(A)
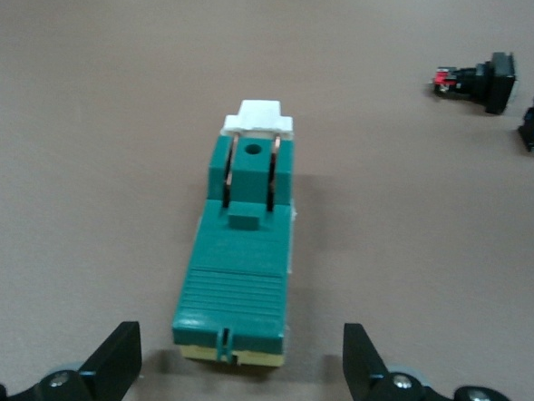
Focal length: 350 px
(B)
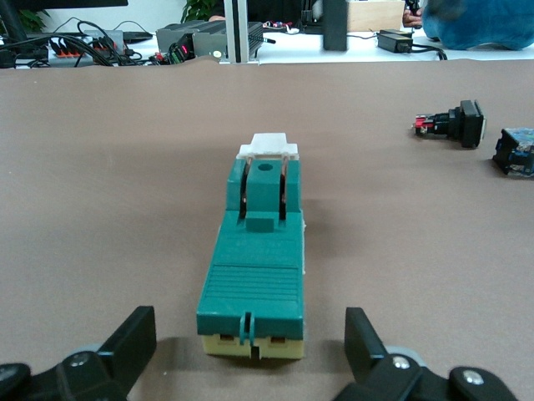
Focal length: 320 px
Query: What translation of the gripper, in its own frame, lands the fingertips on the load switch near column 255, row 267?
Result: 0.4 cm right, 3.5 cm up, 1.6 cm back
